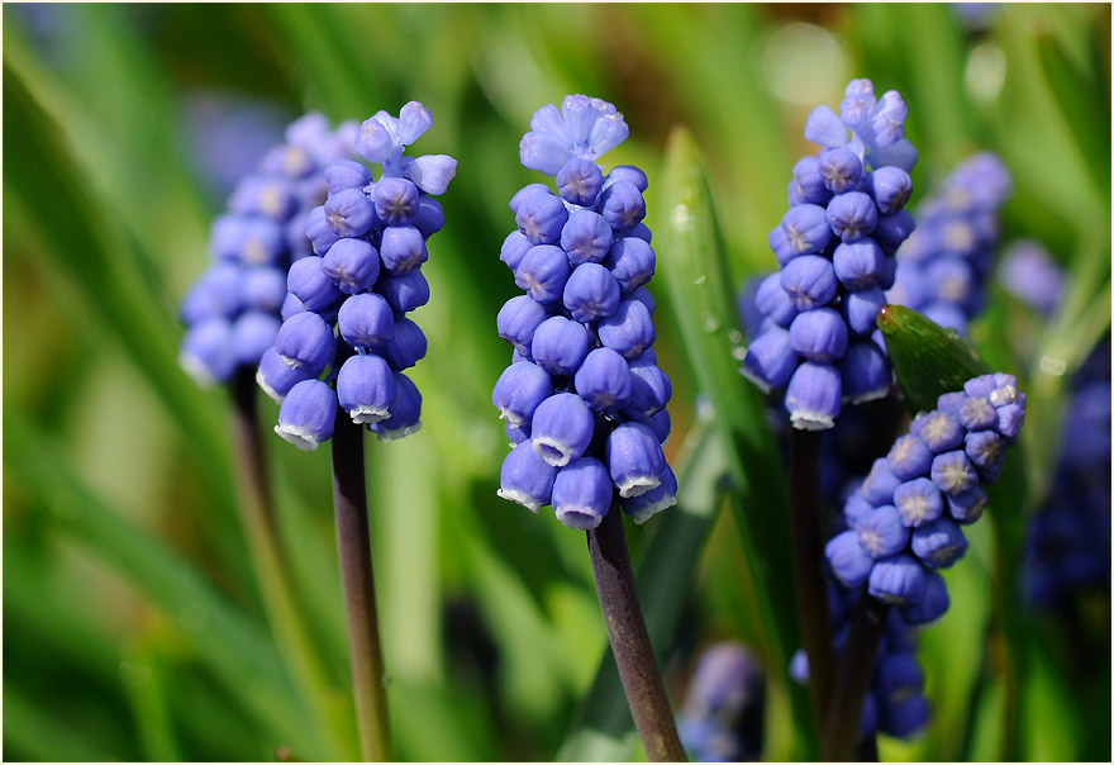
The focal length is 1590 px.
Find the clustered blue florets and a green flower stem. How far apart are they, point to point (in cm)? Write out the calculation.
Clustered blue florets: pixel (582, 331), depth ≈ 15.6 cm
Green flower stem: pixel (812, 569), depth ≈ 18.3 cm
Gap across the image ≈ 3.8 cm
Depth gap = 18.3 − 15.6 = 2.7 cm
Straight-line distance = √(gap across the image² + depth gap²) = √(3.8² + 2.7²) = 4.7 cm
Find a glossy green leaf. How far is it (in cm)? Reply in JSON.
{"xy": [926, 357], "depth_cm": 17.4}
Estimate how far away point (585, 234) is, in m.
0.154
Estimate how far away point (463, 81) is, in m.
0.270
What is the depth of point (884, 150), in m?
0.175
